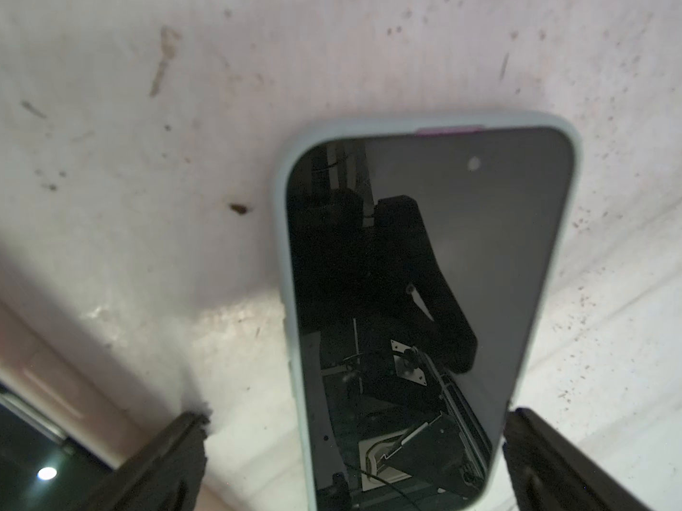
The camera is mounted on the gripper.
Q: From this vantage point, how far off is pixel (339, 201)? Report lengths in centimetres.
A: That's 7.3 centimetres.
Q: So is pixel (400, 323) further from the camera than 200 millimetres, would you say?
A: No
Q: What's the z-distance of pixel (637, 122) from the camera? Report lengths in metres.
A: I'd say 0.086 metres.
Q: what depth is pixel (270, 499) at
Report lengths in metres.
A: Its depth is about 0.122 metres.
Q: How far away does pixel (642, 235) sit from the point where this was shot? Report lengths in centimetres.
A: 10.4 centimetres, roughly.
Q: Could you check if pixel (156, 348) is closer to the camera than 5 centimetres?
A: No
